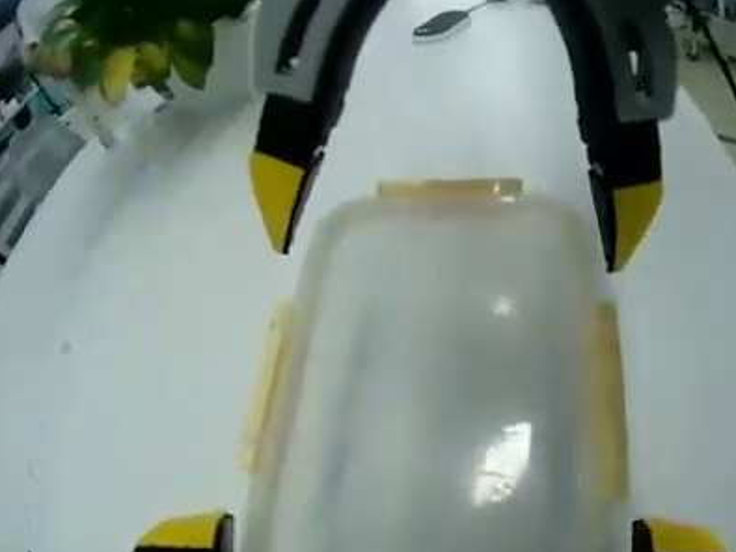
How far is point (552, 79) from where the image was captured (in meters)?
0.33

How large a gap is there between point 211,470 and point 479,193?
0.24 meters

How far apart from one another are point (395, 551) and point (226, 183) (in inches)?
13.23

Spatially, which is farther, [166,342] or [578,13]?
[166,342]

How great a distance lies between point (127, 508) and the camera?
193 mm

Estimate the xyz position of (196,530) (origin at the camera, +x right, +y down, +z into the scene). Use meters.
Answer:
(-0.049, 0.063, 0.081)

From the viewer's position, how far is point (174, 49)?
0.35 metres

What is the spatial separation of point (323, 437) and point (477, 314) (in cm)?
10.3

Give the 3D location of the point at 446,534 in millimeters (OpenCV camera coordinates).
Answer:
(30, 109, 140)

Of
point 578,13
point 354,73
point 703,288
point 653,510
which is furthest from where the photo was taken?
point 354,73

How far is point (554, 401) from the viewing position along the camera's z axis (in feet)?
0.53

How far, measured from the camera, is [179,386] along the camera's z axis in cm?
23.3

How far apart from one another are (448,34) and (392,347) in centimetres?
46.2

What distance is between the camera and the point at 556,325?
18.4 cm

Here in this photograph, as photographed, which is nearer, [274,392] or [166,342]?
[274,392]

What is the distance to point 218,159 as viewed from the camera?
1.304 ft

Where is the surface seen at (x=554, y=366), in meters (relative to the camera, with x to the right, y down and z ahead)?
(0.090, 0.042, 0.172)

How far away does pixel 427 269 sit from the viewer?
228 mm

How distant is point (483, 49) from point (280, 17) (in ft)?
1.33

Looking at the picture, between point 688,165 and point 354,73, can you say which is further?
point 354,73

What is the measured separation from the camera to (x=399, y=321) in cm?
21.2

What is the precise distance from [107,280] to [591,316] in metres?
0.42

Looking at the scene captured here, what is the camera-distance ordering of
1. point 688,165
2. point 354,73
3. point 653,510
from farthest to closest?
point 354,73 > point 688,165 > point 653,510
